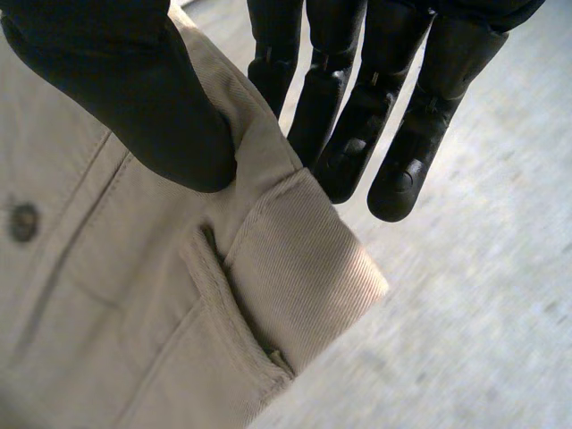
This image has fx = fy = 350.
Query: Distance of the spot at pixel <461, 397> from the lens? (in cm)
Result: 55.4 cm.
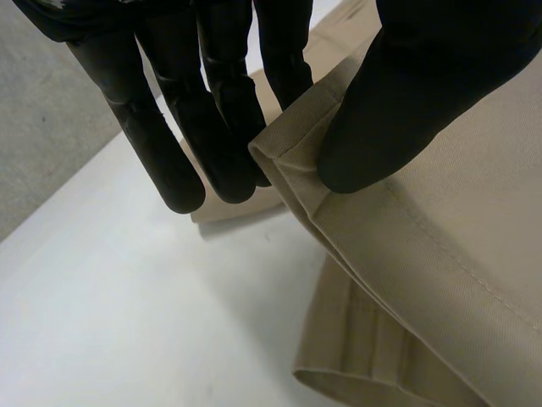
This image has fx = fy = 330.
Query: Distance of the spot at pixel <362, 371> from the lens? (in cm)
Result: 15.4 cm.
